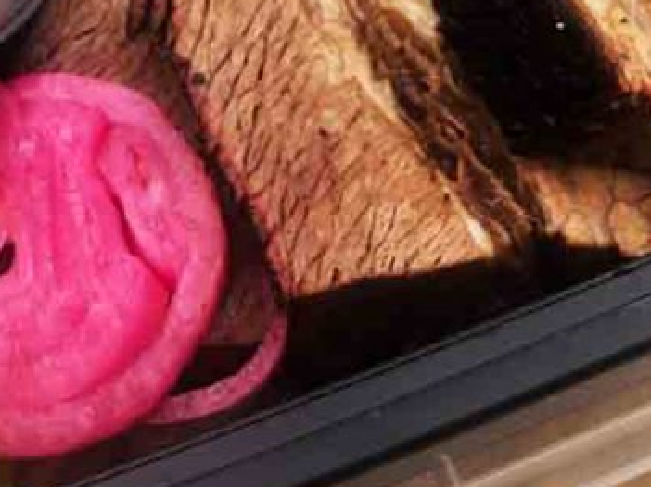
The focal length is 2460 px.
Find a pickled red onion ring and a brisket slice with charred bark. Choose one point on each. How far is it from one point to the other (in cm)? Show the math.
Pickled red onion ring: pixel (52, 263), depth ~ 34.9 cm
Brisket slice with charred bark: pixel (342, 136), depth ~ 35.6 cm
Difference across the image ~ 4.5 cm
Depth difference = 35.6 - 34.9 = 0.7 cm
Total distance = sqrt(difference across the image**2 + depth difference**2) = sqrt(4.5**2 + 0.7**2) = 4.6 cm
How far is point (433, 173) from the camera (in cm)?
35.2
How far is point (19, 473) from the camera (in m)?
0.35
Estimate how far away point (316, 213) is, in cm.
34.9
